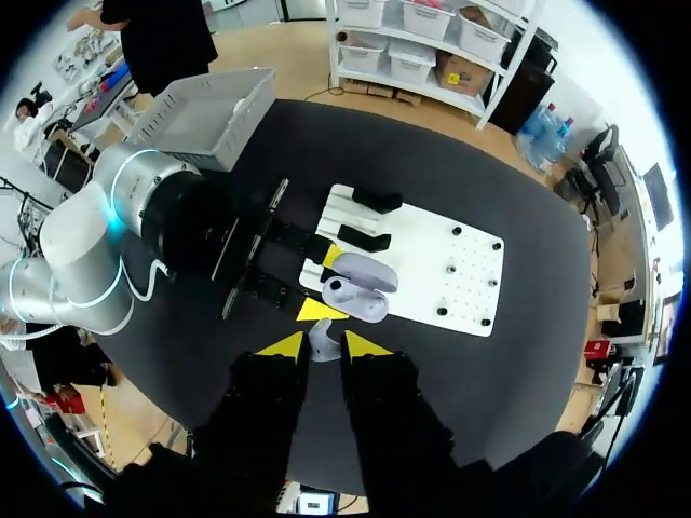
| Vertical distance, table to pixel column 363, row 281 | 14.7 cm |
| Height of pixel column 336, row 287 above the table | 14.0 cm |
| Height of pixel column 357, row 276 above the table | 14.9 cm |
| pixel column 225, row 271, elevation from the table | 14.1 cm |
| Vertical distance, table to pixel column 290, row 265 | 0.0 cm |
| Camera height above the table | 30.5 cm |
